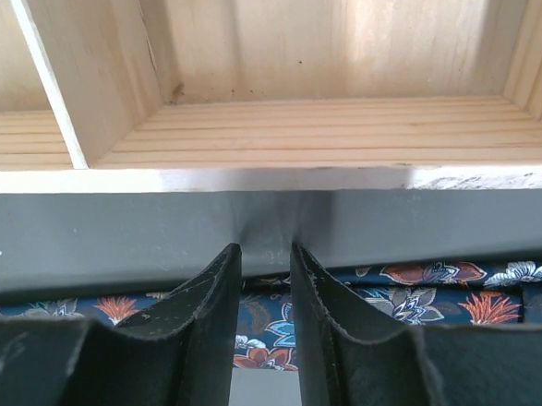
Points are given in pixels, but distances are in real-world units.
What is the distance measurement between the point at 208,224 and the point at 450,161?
0.099 metres

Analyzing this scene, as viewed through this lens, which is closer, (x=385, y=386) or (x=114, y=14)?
(x=385, y=386)

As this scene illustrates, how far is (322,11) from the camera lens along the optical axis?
0.100 m

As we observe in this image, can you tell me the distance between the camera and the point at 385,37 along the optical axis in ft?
0.337

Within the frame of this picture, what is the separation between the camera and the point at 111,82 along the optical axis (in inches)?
3.57

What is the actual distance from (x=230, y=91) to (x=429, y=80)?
0.202 feet

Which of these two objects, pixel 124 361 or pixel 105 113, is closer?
pixel 124 361

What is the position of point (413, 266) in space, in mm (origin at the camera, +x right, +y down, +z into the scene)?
(58, 26, 146)

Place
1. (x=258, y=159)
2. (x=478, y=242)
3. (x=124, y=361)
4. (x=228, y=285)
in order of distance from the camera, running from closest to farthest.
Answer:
(x=124, y=361), (x=258, y=159), (x=228, y=285), (x=478, y=242)

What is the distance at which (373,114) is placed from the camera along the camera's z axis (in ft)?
0.327

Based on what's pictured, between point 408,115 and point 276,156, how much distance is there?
0.042 metres

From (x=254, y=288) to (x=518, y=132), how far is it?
4.47 inches

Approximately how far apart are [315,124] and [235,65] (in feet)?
0.114

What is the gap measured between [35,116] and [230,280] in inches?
3.38

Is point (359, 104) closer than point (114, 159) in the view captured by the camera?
No

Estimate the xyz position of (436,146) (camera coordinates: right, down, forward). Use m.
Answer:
(0.037, -0.013, 0.081)

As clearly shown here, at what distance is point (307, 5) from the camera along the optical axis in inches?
3.89

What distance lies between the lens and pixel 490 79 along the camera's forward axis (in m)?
0.105

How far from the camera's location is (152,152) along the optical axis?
0.286 feet

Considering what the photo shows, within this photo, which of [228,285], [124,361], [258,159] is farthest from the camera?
[228,285]

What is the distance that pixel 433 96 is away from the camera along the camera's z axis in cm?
11.0

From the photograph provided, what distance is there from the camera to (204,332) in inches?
2.62

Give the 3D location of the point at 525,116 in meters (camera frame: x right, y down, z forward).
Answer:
(0.067, -0.023, 0.093)
